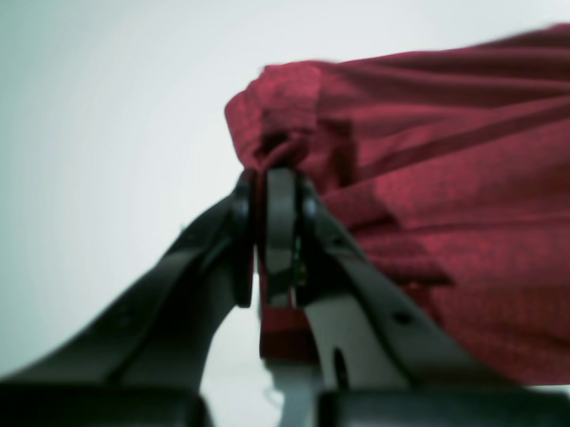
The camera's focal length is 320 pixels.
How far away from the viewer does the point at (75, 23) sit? about 0.30m
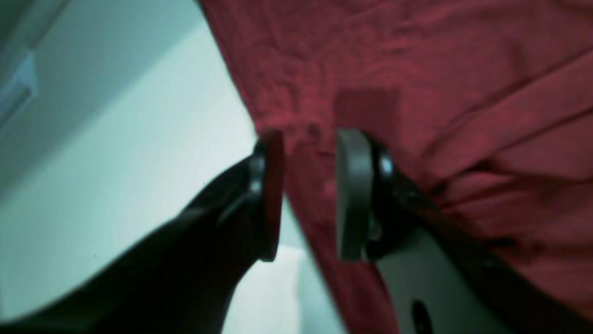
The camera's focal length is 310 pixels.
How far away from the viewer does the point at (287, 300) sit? about 0.20m
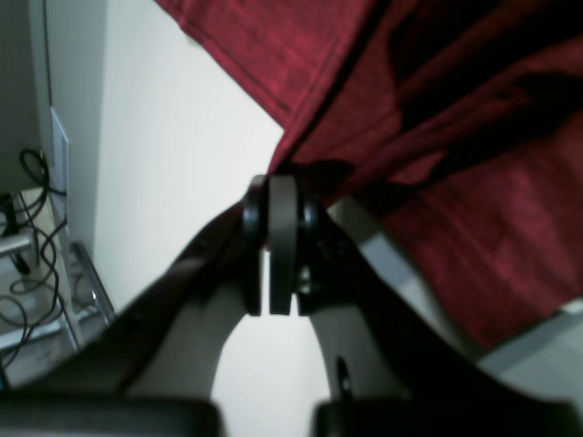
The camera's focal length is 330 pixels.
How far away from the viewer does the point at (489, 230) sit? about 0.11m
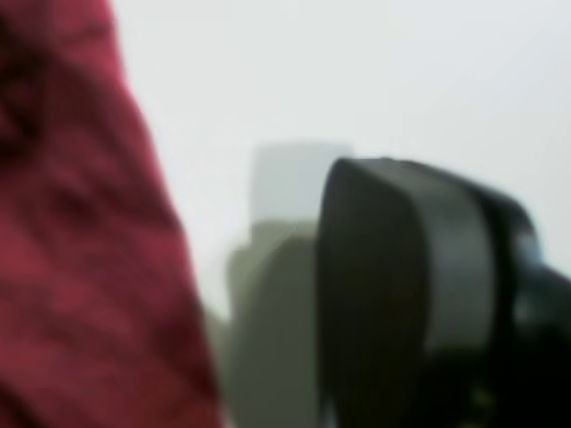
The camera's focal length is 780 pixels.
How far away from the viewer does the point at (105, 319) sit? about 0.11m
